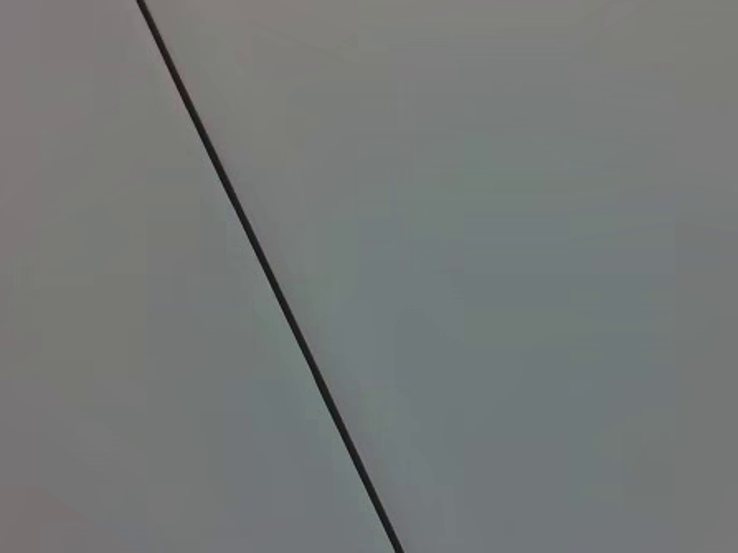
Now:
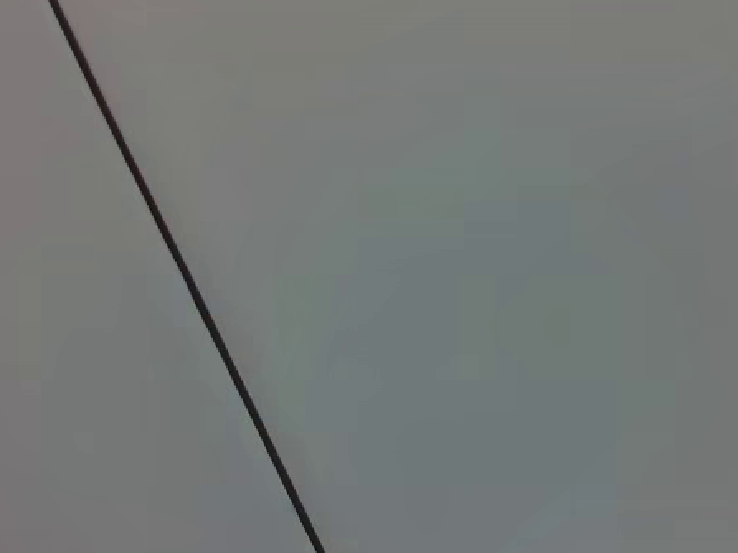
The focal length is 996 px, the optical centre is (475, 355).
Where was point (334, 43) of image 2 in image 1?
[448, 144]
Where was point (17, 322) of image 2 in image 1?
[158, 409]
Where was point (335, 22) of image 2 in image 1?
[450, 124]
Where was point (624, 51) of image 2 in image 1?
[726, 143]
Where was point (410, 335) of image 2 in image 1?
[520, 419]
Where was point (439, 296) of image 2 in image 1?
[549, 380]
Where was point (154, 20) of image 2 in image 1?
[284, 128]
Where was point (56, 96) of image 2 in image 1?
[196, 200]
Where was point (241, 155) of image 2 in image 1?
[362, 251]
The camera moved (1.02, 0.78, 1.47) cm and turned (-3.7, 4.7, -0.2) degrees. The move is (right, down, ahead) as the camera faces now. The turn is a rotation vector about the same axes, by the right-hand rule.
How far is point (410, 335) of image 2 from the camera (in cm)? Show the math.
Match in image 1: (520, 419)
Lens distortion: small
With the camera's turn undone = (520, 419) rotated by (3.7, -4.7, 0.2) degrees = (438, 355)
Shift in x = 438 - 410 = 28 px
Pixels from centre = 438 - 475 = -37 px
Depth = (focal length * move right - pixels from centre * move ahead) / shift = (996 * 1.02 - (-37) * 1.47) / 28 = (1015.92 - (-54.39)) / 28 = 1070.31 / 28 = 38.2 cm
